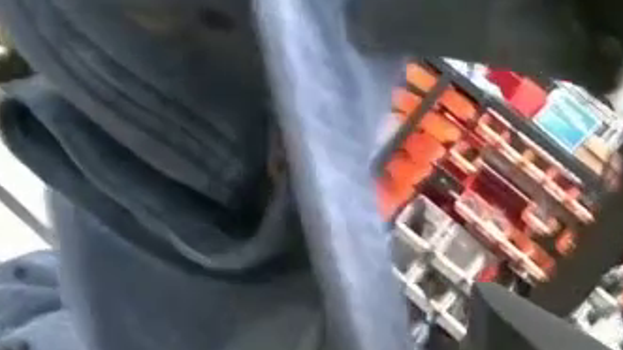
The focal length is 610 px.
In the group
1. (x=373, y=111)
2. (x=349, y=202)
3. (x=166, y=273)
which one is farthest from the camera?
(x=166, y=273)

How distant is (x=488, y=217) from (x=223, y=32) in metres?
2.130

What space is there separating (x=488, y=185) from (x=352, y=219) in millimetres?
2181

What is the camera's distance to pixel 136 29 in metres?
0.150

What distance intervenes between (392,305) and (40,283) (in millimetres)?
356

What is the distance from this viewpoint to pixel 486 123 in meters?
2.164

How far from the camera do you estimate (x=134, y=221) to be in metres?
0.160

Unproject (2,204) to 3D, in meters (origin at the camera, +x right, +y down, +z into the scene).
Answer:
(-0.922, 0.089, 1.834)

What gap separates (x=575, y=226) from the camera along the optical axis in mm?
2009

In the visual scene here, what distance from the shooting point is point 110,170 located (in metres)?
0.159

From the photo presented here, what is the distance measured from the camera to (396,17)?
5.45 inches

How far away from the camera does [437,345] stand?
6.970 ft

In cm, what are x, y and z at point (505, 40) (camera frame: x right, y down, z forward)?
(4.9, -3.4, 15.2)

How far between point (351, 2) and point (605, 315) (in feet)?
7.071

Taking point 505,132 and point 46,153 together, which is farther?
point 505,132

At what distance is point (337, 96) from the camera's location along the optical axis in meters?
0.121

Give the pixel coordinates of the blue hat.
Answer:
(292, 183)

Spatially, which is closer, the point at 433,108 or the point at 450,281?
the point at 450,281
